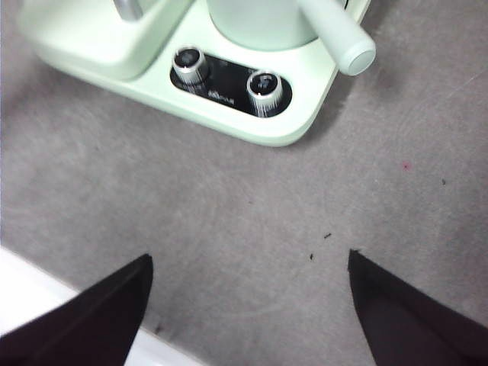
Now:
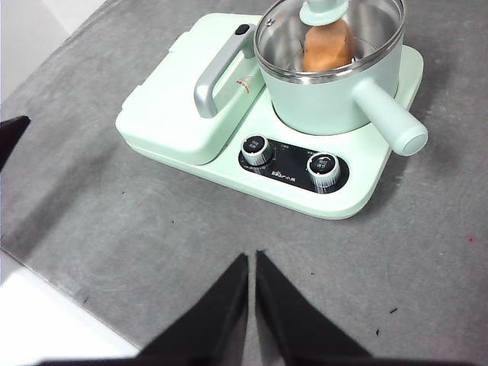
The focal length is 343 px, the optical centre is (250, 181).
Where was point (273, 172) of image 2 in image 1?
[209, 92]
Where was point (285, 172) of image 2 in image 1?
[223, 93]
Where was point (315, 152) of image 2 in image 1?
[256, 71]
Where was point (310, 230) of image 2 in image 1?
[250, 158]
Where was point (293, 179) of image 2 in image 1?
[231, 101]
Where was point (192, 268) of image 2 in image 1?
[121, 199]
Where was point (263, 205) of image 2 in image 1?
[200, 131]
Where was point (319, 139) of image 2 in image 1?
[260, 56]
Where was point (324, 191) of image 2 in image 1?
[265, 114]
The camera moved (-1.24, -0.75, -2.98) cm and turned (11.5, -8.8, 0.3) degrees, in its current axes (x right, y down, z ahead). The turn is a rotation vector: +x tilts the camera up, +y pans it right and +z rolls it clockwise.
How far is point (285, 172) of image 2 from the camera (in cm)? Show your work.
Match in image 1: (223, 93)
Lens distortion: small
With the camera's turn undone = (223, 93) rotated by (-11.5, 8.8, -0.3) degrees = (276, 164)
Disparity in x = 276 − 285 = -9 px, too small to triangulate
Estimated depth ≈ 39.0 cm
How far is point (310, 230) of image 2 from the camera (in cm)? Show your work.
Match in image 1: (250, 158)
Lens distortion: small
With the camera's turn undone = (250, 158) rotated by (-11.5, 8.8, -0.3) degrees = (304, 227)
Disparity in x = 304 − 310 = -6 px, too small to triangulate
Estimated depth ≈ 40.3 cm
